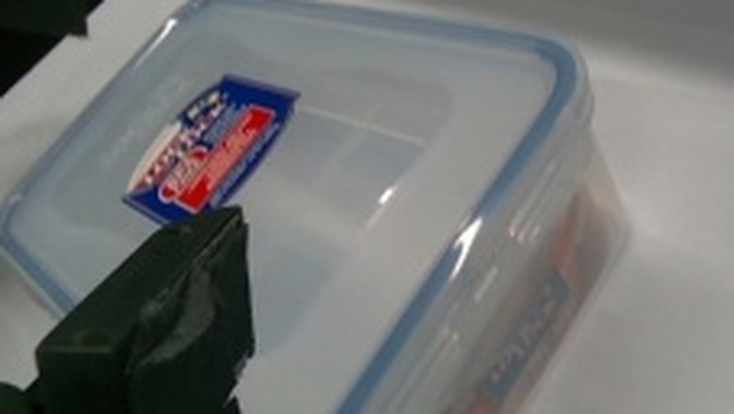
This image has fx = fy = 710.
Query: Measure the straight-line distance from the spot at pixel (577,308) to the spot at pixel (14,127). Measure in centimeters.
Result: about 40.0 cm
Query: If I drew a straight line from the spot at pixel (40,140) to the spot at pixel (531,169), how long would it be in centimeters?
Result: about 37.5 cm
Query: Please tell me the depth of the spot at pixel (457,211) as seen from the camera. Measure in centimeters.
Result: about 15.0 cm
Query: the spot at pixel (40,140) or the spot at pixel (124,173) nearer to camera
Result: the spot at pixel (124,173)
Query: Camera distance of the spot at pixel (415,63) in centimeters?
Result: about 18.5 cm
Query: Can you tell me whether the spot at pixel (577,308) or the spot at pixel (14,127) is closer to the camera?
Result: the spot at pixel (577,308)
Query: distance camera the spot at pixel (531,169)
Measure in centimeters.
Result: about 14.7 cm
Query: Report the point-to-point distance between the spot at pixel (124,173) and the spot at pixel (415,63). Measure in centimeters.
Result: about 10.4 cm
